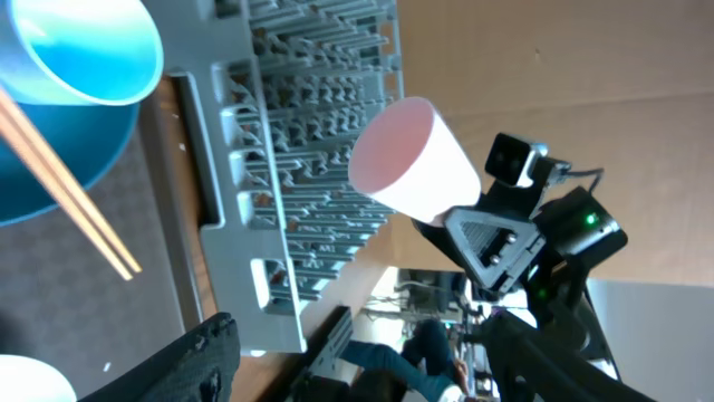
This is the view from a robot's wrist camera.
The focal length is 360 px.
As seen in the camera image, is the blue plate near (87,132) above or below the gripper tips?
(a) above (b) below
a
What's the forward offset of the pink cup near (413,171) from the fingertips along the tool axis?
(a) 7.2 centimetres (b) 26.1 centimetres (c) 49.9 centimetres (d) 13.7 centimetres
d
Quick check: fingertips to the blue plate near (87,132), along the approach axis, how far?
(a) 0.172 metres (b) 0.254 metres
a
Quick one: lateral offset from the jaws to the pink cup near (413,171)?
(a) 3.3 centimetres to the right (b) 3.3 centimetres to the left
a
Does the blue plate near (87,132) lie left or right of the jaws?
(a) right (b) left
b
